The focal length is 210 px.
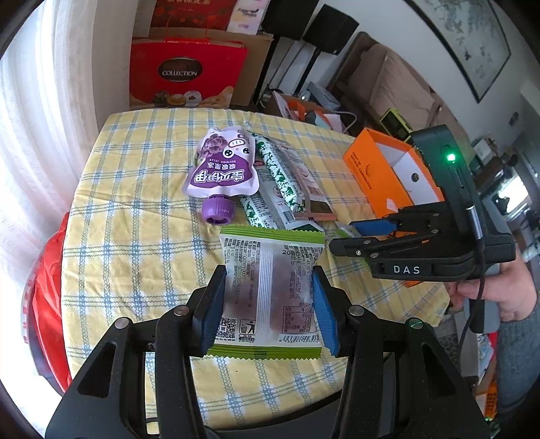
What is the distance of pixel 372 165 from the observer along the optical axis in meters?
0.284

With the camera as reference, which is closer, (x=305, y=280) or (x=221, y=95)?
(x=305, y=280)

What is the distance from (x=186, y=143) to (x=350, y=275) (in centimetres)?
25.6

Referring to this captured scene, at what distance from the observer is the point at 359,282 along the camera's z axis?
0.218 metres

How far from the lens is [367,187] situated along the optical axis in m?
0.302

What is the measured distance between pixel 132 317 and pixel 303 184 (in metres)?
0.212

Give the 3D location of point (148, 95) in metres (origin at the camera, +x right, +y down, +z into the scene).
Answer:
(-0.321, -0.330, 0.421)

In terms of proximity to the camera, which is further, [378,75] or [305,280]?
[378,75]

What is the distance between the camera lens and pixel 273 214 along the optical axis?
20.8 cm

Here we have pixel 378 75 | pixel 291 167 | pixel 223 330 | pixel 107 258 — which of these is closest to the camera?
pixel 223 330

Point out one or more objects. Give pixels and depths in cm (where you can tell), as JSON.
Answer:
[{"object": "green-edged snack packet", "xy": [270, 270], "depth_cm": 11.1}, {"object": "red bag", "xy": [47, 287]}, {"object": "yellow checked table", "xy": [134, 209], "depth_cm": 17.3}, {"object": "red gift box", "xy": [182, 78], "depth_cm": 41.9}]

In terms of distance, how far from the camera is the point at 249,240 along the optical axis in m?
0.118

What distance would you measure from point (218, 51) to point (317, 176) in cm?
41.5

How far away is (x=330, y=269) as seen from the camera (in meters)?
0.213

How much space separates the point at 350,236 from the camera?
0.218 m

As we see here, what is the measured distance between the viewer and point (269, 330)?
0.098 m

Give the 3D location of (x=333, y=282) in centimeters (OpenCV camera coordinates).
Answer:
(6.9, 6.9, 20.5)

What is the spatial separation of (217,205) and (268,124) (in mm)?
204
